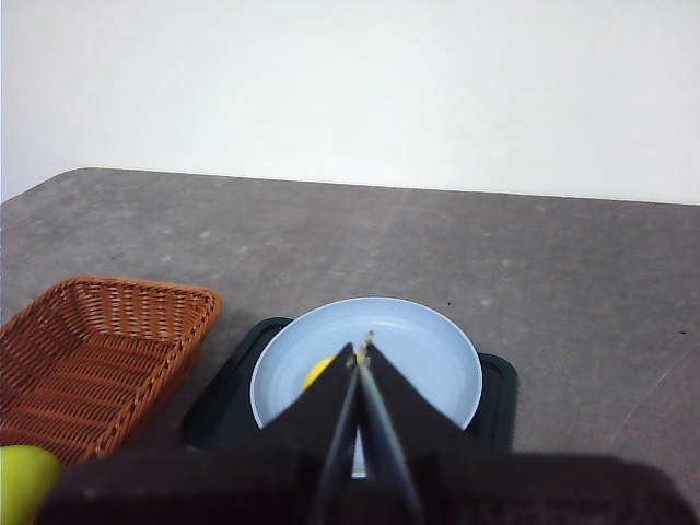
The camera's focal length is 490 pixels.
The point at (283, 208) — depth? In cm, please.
77.7
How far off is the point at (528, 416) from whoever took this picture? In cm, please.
41.7
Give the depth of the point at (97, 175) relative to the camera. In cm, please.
95.1
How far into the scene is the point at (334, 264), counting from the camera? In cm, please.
63.3
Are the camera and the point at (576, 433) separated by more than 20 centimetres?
Yes.
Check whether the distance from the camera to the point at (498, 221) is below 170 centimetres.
Yes.
